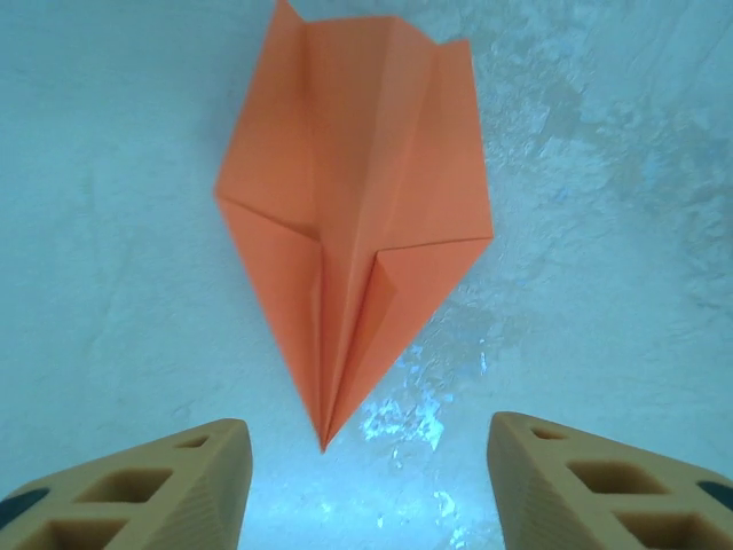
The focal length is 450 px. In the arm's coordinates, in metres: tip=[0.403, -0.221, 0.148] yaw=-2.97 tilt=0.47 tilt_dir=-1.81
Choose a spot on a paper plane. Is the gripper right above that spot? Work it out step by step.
Paper plane: pixel (355, 229)
Where the gripper would land: (314, 337)
Offset right in the picture ≈ 0.016 m
Offset up in the picture ≈ 0.050 m
Picture right, in the arm's axes = (cos(yaw), sin(yaw)) = (cos(-2.97), sin(-2.97)) = (-0.985, -0.171)
Picture up, in the arm's axes = (-sin(yaw), cos(yaw)) = (0.171, -0.985)
Move = offset right × picture right + offset up × picture up = 0.016 × (-0.985, -0.171) + 0.050 × (0.171, -0.985) = (-0.007, -0.052) m
Goal = tip + move = (0.403, -0.221) + (-0.007, -0.052) = (0.396, -0.273) m
Distance to move = √((-0.007)² + (-0.052)²) = 0.052 m
Lined up (within 0.02 m)? 0.052 ≥ 0.02, so no
